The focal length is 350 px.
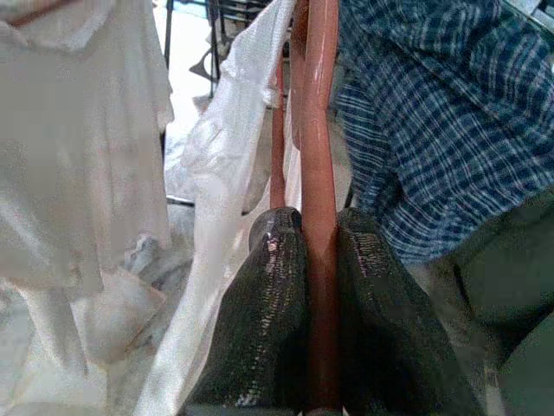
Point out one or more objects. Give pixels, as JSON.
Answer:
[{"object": "red hanger", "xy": [315, 129]}]

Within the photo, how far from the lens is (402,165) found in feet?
1.45

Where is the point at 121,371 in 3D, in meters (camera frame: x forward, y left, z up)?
(0.764, 0.339, -0.359)

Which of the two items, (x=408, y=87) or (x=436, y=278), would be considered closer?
(x=408, y=87)

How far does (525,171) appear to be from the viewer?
1.132 feet

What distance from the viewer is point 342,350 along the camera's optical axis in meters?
0.07

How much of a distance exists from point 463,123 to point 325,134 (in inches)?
13.45

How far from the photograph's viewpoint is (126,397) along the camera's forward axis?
2.418ft

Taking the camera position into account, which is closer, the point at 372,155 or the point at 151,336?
the point at 372,155

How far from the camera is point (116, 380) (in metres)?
0.75

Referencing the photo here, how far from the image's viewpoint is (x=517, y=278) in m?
0.83

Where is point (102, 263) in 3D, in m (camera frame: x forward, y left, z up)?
(0.605, 0.301, -0.099)

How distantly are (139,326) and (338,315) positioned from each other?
0.87 metres

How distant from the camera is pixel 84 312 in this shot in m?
0.82

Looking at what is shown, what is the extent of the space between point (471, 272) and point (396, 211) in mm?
634

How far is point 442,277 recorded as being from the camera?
104.8 cm

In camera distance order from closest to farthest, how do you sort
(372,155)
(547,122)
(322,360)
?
(322,360) < (547,122) < (372,155)

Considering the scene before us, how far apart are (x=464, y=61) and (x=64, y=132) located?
46.9 cm
